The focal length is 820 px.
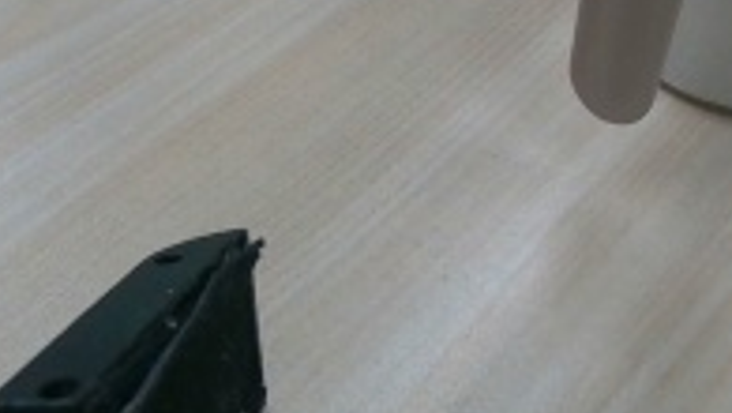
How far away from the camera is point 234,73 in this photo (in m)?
0.199

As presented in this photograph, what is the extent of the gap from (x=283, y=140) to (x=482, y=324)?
63 mm

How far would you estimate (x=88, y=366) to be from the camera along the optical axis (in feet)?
0.233

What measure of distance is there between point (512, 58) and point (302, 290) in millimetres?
77

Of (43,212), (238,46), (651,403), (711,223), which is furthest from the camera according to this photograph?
(238,46)

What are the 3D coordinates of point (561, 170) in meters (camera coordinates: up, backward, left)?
(0.008, -0.171, -0.042)

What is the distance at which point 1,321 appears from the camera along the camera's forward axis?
0.542 ft

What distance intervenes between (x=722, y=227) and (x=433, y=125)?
0.066 m

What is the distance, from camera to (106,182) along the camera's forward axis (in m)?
0.183

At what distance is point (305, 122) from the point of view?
18.8cm

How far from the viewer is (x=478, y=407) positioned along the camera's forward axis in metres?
0.142

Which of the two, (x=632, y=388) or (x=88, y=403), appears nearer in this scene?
(x=88, y=403)

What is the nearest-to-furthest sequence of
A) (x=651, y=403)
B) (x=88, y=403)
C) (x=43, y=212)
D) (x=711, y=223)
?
(x=88, y=403) → (x=651, y=403) → (x=711, y=223) → (x=43, y=212)

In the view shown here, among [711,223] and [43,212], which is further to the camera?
[43,212]

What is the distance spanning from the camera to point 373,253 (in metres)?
0.164

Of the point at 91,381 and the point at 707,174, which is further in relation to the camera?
the point at 707,174

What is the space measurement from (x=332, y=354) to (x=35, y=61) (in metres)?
0.110

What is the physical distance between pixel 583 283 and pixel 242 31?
0.107 meters

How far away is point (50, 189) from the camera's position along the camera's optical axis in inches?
7.23

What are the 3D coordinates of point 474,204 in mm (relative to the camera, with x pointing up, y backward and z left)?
(0, -168, -23)

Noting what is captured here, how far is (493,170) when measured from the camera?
17.3 centimetres

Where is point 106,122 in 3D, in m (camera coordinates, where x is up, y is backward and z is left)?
(0.019, -0.194, 0.056)

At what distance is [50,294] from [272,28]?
0.082 meters
